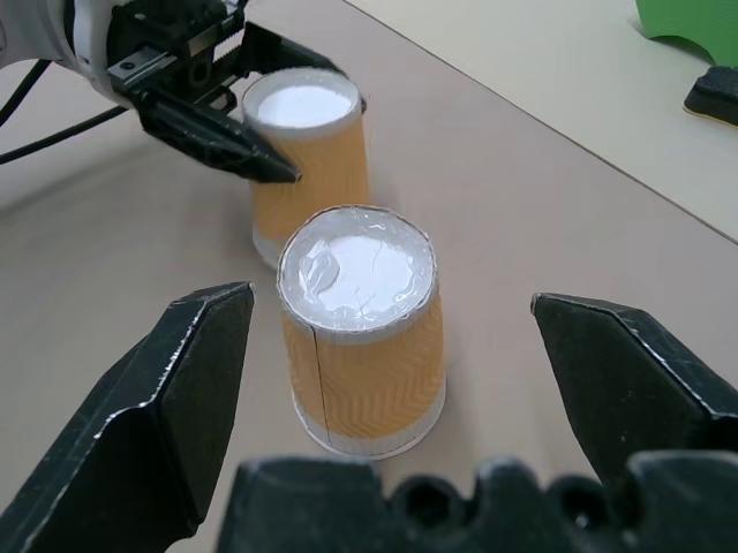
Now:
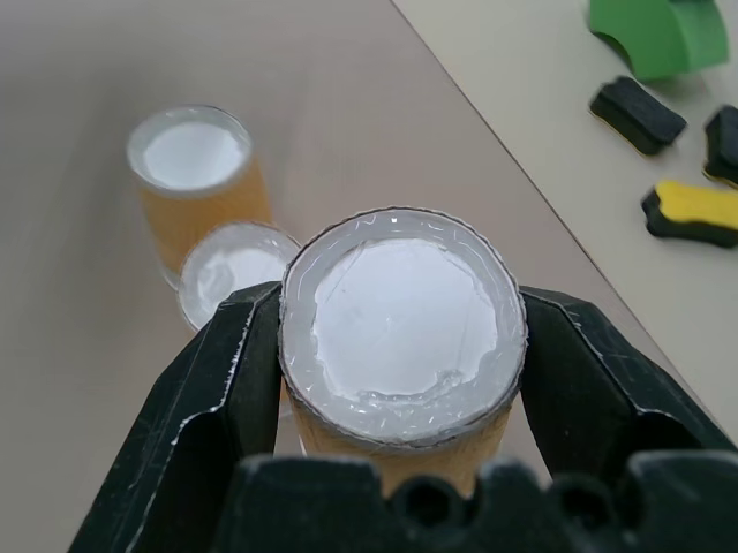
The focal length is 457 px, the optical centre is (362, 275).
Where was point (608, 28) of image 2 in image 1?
[672, 27]
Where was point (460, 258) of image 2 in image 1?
moved
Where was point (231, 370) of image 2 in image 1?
on the gripper
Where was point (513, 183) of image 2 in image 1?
[638, 199]
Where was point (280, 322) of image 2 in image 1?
moved
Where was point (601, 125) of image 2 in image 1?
[703, 120]
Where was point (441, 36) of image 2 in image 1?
[497, 73]
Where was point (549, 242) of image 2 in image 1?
[711, 254]
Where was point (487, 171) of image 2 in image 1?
[603, 191]
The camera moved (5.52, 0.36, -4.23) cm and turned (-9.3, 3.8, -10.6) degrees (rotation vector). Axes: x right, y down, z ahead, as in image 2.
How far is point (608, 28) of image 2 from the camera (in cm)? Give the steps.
In image 1: (672, 27)
Lens distortion: small
Corrected for the turn = (672, 27) rotated by (9.3, -3.8, 10.6) degrees = (705, 1)
Disparity in x = 705 − 608 = 97 px
Pixels from centre = 705 − 362 = 343 px
Depth = (focal length × move right − pixels from centre × move ahead) ÷ disparity = (457 × 5.52 − 343 × (-4.23)) ÷ 97 = (2522.64 − (-1450.89)) ÷ 97 = 3973.53 ÷ 97 = 41.0 cm
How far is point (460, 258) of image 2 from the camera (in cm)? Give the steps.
In image 1: it moved, so can't triangulate
Estimated depth ≈ 9.4 cm
